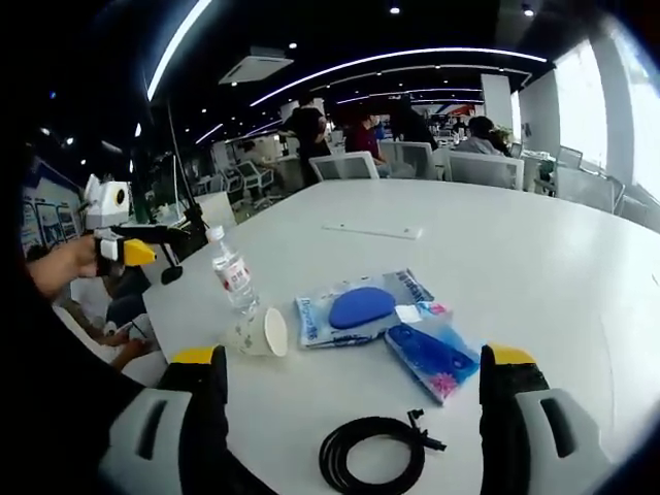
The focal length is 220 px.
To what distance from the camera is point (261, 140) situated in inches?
179.30

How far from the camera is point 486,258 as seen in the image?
1.428ft

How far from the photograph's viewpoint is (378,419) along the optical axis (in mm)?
194

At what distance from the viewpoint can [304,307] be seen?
1.251 ft

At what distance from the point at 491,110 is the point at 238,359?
5833 mm

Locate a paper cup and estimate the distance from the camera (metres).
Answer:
[258,332], 0.287 metres

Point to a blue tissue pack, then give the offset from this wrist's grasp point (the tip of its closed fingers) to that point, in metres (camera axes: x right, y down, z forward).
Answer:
(433, 353), offset (0.102, 0.076, 0.120)

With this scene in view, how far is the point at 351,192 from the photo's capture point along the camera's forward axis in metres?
1.054

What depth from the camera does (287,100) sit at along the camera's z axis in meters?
4.560

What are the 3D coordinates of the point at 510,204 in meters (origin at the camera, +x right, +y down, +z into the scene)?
(0.667, -0.192, 0.689)

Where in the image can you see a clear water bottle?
(235, 273)

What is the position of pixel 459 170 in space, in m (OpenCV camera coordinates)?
(0.618, -0.445, 1.026)

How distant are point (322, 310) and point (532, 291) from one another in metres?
0.420

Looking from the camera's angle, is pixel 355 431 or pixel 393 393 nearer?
pixel 355 431

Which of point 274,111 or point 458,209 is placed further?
point 274,111

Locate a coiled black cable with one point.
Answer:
[371, 462]

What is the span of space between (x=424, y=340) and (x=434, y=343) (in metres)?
0.017

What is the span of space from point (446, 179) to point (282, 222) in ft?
3.046

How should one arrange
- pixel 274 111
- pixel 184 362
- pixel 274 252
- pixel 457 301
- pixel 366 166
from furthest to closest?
pixel 274 111
pixel 366 166
pixel 274 252
pixel 457 301
pixel 184 362

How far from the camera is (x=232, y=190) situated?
3835 millimetres

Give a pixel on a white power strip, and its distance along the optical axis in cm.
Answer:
[371,230], 64.7 cm

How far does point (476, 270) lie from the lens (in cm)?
40.6

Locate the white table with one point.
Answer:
(536, 268)
